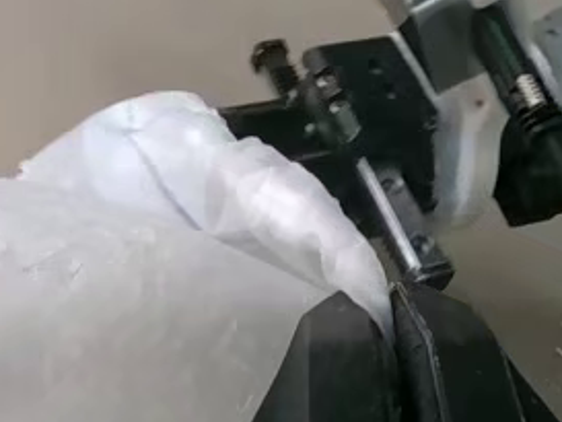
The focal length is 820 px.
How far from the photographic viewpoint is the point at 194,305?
11.6 centimetres

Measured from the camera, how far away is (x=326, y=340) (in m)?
0.079

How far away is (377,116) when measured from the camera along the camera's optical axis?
0.196 metres

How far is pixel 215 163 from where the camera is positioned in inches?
4.56

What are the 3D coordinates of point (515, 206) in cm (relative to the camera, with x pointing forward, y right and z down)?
(24.3, 7.1, -0.1)

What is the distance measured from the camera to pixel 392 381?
76mm

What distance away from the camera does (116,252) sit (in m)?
0.117

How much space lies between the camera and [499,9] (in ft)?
0.553

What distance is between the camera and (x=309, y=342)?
7.8 centimetres

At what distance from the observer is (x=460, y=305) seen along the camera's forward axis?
0.275ft

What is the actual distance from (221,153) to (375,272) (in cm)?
3.3

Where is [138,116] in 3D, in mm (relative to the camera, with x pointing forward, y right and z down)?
(126, -22, -14)

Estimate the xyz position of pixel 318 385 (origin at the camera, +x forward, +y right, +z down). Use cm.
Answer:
(7.2, 0.3, 1.6)
